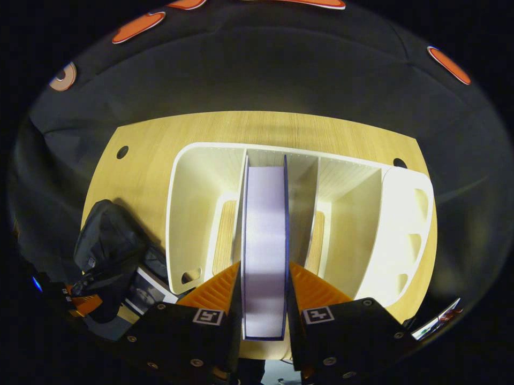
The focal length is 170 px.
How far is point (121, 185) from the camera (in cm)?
38.6
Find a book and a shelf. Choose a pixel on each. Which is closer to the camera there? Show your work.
Book: at (263, 235), depth ≈ 14.1 cm
Shelf: at (194, 176), depth ≈ 22.8 cm
Depths: 14.1 < 22.8
Answer: book
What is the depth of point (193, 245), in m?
0.260
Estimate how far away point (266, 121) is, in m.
0.397
